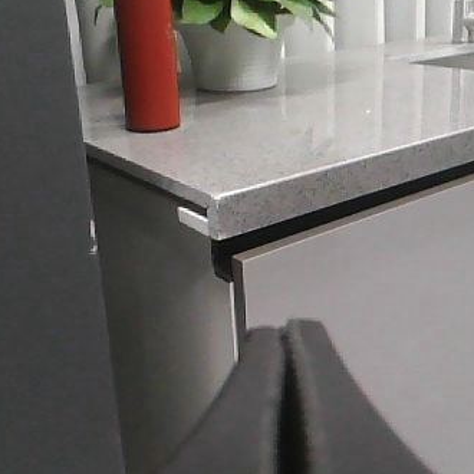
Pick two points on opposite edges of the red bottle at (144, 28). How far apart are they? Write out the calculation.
Actual size ≈ 6.3 cm
Endpoints: (116, 31), (172, 26)
Apparent size = √((172 - 116)² + (31 - 26)²) = 56 px
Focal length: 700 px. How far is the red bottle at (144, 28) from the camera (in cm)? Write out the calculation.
Distance from the camera = focal length × actual size / apparent size = 700 × 6.3 / 56 = 78.8 cm
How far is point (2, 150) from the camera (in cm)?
45.9
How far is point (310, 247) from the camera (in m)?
0.669
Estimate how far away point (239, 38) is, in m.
1.031
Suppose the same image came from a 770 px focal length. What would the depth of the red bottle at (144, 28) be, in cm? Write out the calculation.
Distance from the camera = focal length × actual size / apparent size = 770 × 6.3 / 56 = 86.6 cm
